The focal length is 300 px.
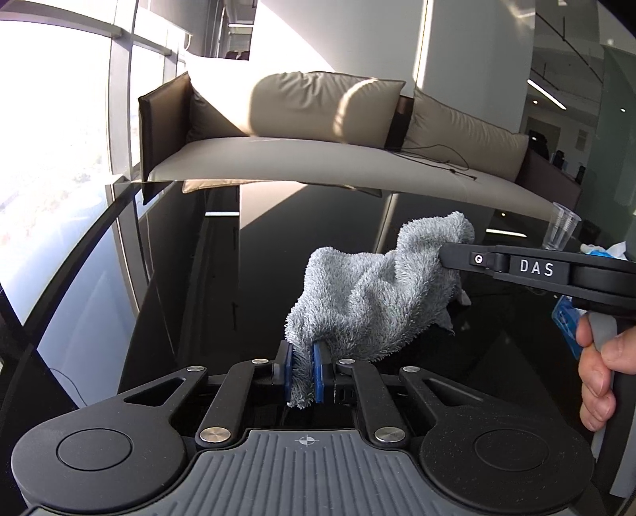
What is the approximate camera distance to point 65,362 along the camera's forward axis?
16.4 cm

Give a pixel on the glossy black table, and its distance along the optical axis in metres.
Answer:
[223, 286], 0.257 metres

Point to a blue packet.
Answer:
[566,317]

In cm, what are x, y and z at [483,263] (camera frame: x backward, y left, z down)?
(-17.0, -11.8, -1.0)

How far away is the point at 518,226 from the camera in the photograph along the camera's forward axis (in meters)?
0.529

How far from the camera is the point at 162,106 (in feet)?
2.252

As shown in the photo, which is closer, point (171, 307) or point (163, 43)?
point (171, 307)

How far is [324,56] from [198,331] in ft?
5.079

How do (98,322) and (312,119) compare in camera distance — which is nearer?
(98,322)

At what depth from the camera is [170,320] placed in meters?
0.215

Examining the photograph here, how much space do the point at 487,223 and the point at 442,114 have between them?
1.130 m

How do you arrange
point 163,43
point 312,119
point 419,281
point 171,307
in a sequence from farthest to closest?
point 163,43 → point 312,119 → point 171,307 → point 419,281

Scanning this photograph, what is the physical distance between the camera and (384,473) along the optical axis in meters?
0.050

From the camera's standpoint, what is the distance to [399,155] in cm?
108.4

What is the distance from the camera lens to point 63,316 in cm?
19.8

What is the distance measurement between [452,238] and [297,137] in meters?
1.110

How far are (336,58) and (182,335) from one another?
1574 mm

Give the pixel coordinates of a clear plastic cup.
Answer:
(562,230)

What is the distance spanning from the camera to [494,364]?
0.204m

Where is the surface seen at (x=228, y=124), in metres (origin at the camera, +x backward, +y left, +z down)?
(-1.071, 0.310, -0.630)
